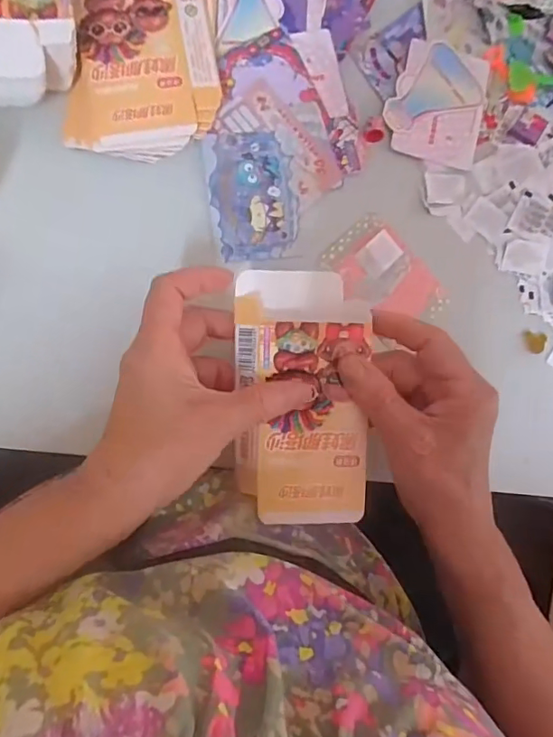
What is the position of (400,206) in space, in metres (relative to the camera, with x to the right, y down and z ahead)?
(0.090, -0.117, 0.364)

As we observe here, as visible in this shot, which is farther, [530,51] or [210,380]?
[530,51]

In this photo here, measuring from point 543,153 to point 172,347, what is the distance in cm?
31.5

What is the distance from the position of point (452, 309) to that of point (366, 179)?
112 mm

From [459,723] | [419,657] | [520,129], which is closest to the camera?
[459,723]

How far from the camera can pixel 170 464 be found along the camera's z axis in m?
0.242

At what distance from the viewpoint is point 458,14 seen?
0.377 m

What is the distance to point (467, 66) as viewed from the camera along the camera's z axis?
373 millimetres

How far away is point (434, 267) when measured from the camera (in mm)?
367

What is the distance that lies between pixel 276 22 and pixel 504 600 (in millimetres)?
397

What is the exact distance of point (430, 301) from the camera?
0.364 m

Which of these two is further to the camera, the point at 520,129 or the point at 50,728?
the point at 520,129

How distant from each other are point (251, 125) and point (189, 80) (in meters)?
0.048

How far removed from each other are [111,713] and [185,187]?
0.957 ft

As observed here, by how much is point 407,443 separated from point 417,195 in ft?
0.641

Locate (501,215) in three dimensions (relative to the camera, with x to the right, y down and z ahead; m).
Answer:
(0.166, -0.113, 0.372)

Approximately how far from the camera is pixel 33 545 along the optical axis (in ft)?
0.766

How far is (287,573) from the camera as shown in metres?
0.261

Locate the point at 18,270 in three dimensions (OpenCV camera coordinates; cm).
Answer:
(-16.7, -6.3, 32.7)

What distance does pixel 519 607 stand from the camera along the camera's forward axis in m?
0.286

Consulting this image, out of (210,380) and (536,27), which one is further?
(536,27)

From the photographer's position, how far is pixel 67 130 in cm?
32.3

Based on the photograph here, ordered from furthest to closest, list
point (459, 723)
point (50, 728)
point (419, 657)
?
1. point (419, 657)
2. point (459, 723)
3. point (50, 728)
